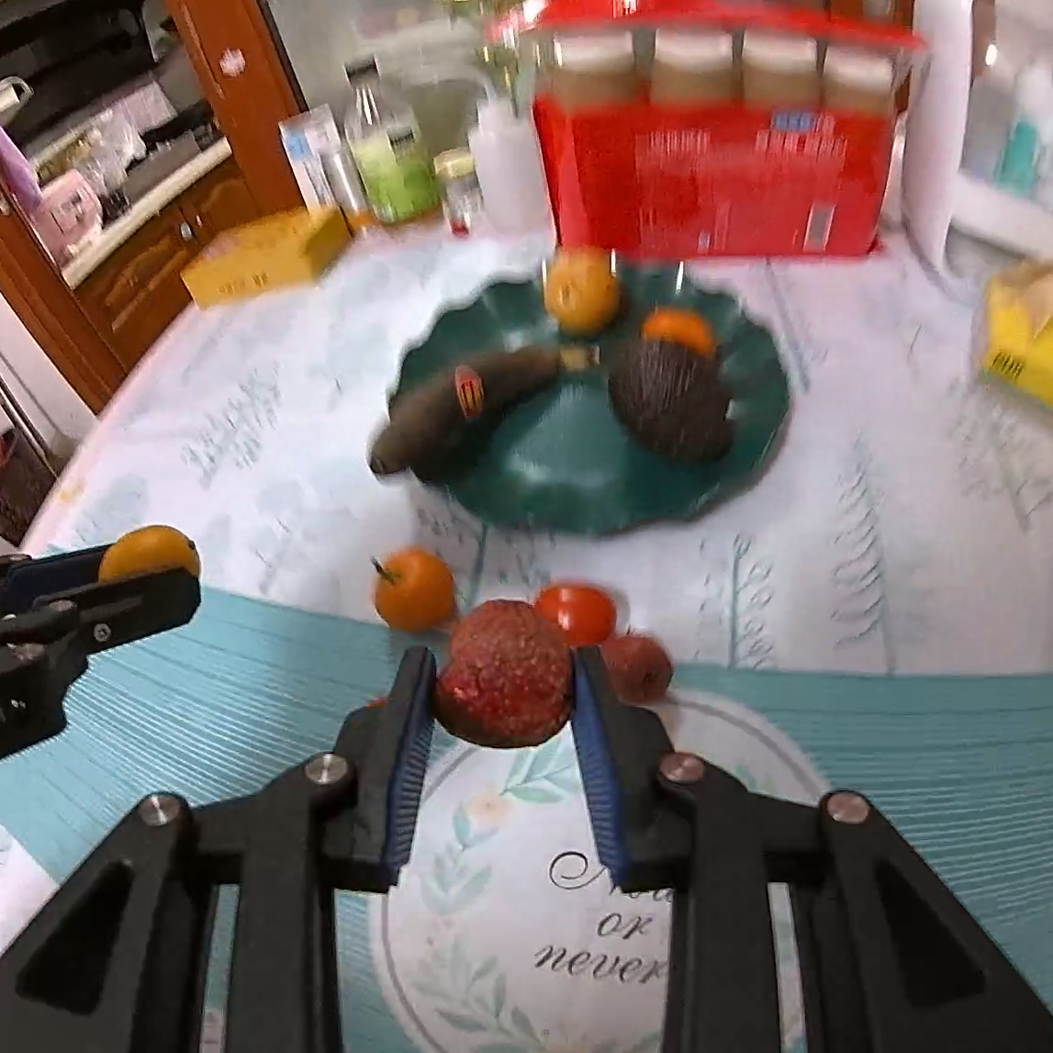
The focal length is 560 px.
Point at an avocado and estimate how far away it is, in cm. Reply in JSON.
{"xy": [669, 395], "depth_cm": 25.7}
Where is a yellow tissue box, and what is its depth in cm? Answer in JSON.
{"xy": [281, 250], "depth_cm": 48.5}
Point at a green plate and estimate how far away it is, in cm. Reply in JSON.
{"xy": [556, 465], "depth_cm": 30.4}
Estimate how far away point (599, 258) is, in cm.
33.7
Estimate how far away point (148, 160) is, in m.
1.12
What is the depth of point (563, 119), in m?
0.31
